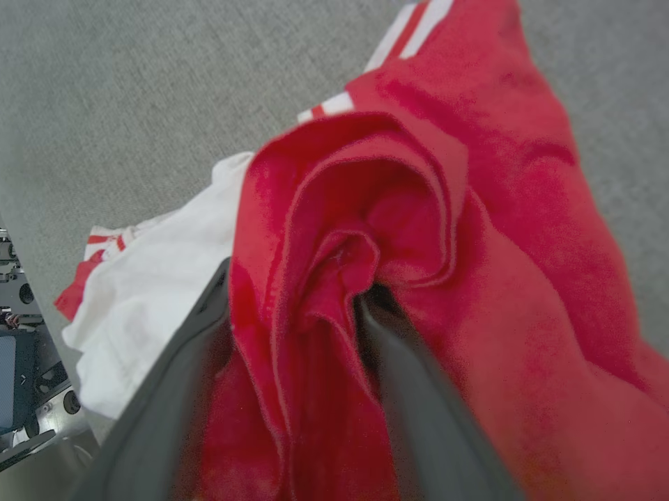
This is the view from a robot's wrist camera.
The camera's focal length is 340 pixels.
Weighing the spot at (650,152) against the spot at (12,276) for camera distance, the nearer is the spot at (650,152).
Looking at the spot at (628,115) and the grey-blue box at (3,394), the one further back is the grey-blue box at (3,394).
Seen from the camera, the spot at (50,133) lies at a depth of 5.8 in.
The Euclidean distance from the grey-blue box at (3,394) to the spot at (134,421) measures 19.5 in.
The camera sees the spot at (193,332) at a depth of 3.0 in.
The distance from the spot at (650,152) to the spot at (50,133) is 9.3 in.
